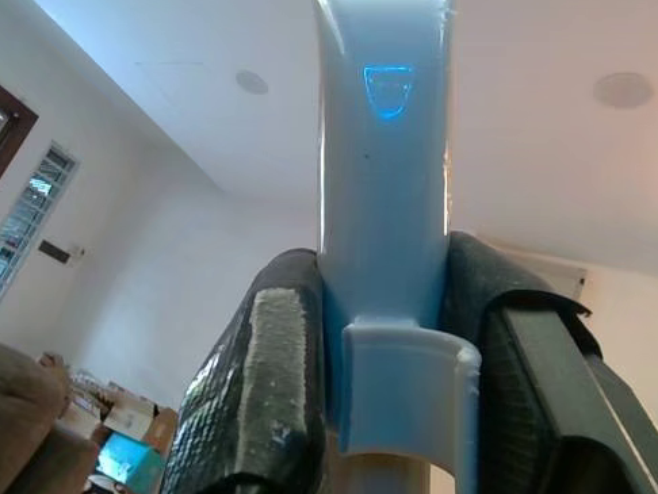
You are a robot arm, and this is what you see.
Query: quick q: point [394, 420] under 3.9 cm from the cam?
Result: no
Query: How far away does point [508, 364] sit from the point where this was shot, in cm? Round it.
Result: 6 cm
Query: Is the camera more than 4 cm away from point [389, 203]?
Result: yes
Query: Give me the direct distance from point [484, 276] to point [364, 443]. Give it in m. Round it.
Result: 0.03 m
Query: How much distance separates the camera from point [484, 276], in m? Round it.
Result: 0.08 m
